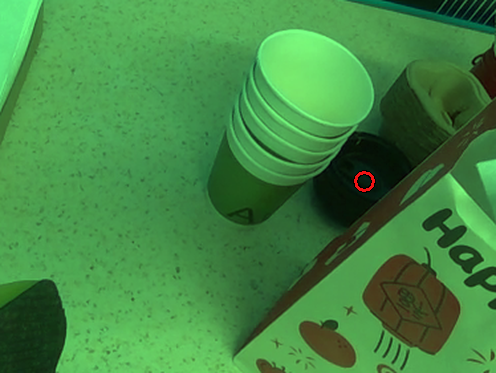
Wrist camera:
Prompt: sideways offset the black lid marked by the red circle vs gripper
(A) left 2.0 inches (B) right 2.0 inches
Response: B

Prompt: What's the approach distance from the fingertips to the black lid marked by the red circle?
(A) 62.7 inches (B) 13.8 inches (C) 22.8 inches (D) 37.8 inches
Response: B

